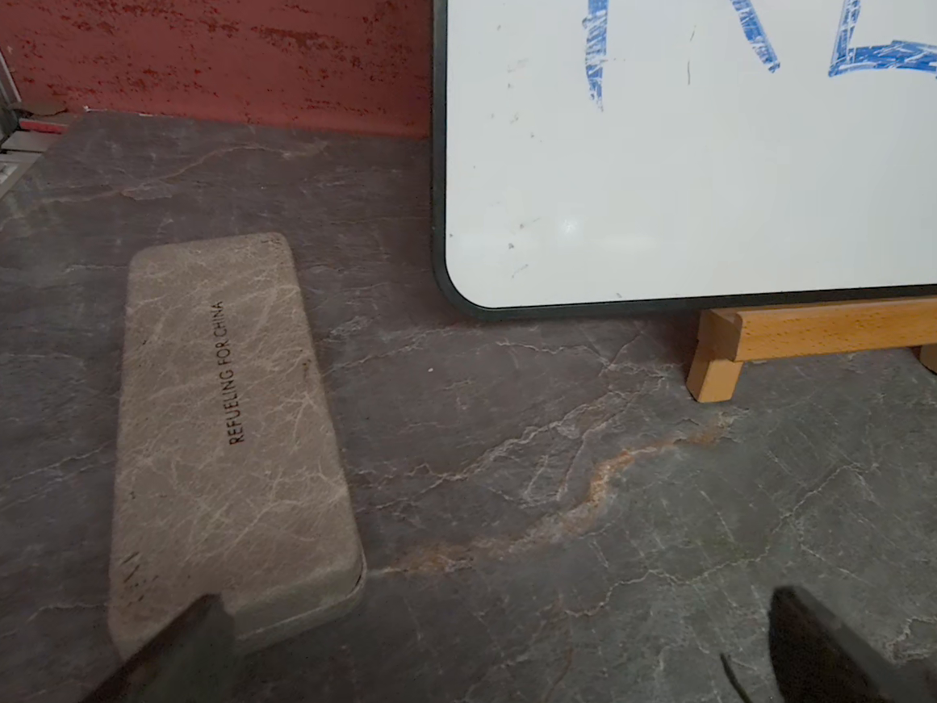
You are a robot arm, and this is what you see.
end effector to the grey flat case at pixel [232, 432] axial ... 3.3 inches
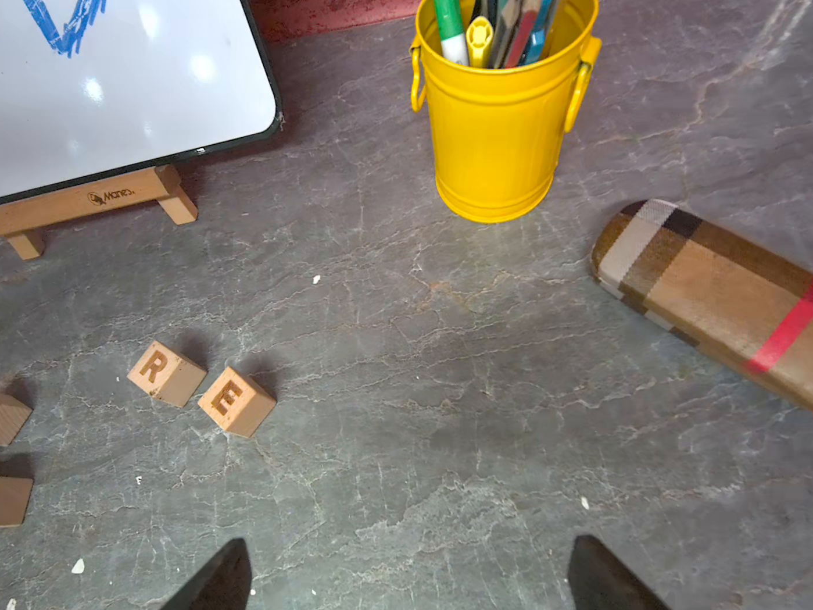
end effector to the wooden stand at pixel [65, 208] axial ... 10.0 inches
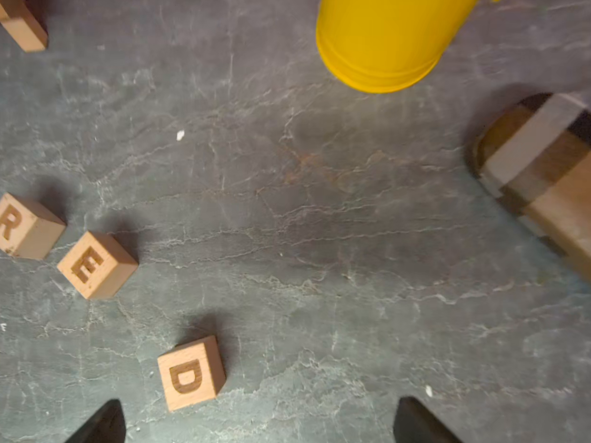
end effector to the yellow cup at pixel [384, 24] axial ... 5.7 inches
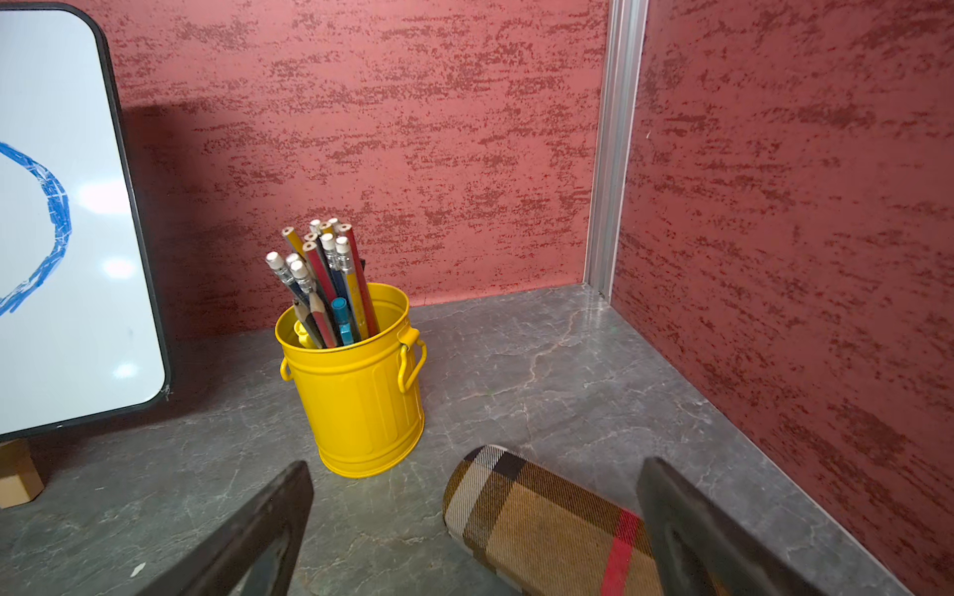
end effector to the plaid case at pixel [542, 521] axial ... 2.1 inches
